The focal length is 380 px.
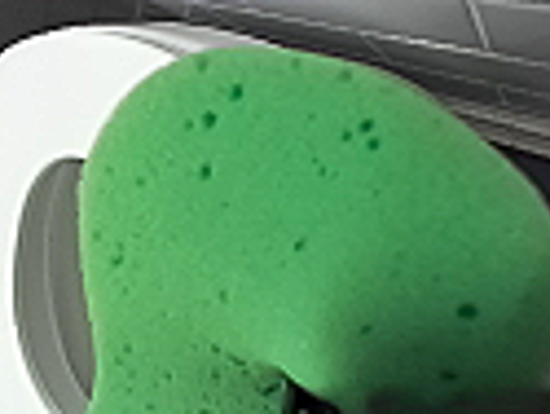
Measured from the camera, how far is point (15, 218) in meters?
0.315

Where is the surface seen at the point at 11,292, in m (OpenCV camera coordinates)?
(-0.231, 0.075, 0.326)

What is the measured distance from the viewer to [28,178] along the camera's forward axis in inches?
11.82

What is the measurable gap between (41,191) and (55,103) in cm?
9.7

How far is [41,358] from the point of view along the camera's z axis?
1.098 ft

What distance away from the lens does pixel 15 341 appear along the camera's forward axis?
1.057 feet

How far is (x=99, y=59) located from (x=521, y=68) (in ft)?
0.866

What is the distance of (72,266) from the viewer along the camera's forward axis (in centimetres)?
40.4

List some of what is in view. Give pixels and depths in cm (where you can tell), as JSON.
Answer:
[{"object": "white seat", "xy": [24, 134], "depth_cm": 29.1}, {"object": "sponge", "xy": [323, 231]}]

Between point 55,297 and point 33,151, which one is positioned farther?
point 55,297

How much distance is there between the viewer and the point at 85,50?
24.3cm

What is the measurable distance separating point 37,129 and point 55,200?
0.096 meters

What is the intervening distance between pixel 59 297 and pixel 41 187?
13.7 cm

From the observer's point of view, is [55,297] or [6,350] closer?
[6,350]

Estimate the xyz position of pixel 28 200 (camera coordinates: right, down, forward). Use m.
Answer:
(-0.206, -0.006, 0.313)

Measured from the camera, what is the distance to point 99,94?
0.242 metres

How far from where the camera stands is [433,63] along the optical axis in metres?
0.292

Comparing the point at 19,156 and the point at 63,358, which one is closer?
the point at 19,156
